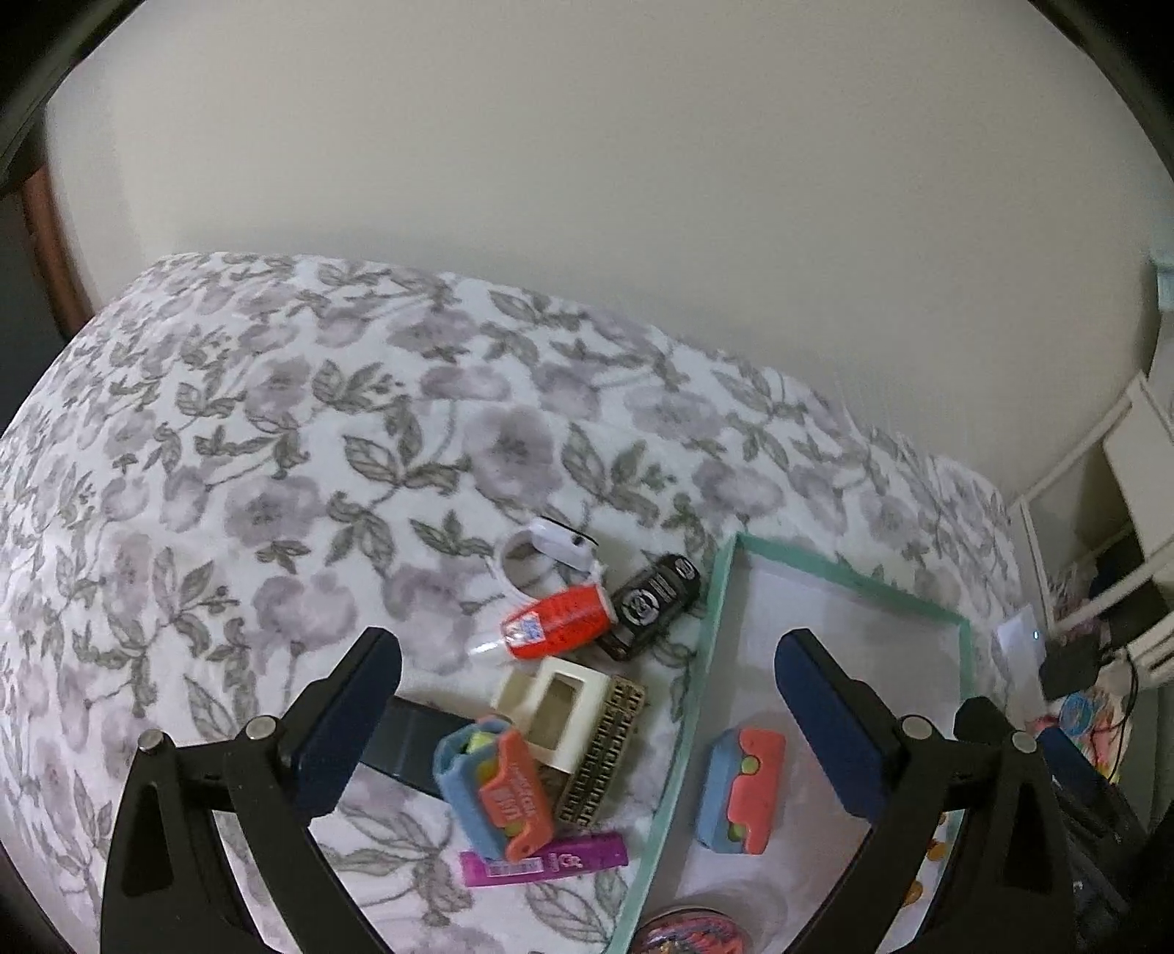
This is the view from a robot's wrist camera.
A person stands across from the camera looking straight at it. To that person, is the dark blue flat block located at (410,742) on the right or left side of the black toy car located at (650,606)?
Right.
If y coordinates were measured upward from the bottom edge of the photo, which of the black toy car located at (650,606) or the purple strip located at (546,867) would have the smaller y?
The purple strip.
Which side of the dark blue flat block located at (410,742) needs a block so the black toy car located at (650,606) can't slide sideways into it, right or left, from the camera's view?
Right.
